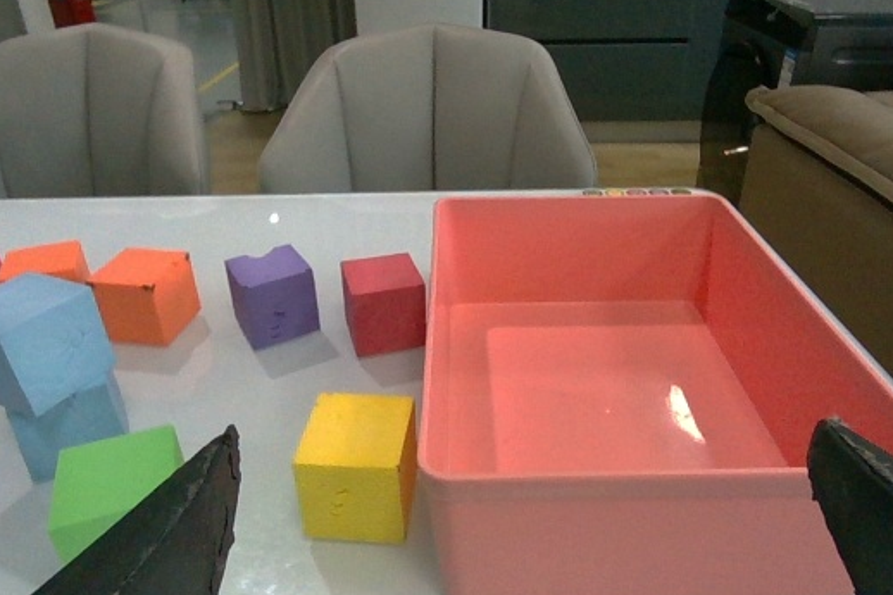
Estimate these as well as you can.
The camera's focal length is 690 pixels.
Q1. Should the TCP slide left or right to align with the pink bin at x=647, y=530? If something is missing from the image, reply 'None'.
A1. Right for the pink bin at x=647, y=530.

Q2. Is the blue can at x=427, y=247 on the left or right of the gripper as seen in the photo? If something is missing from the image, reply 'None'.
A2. None

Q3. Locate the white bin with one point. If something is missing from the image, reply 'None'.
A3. None

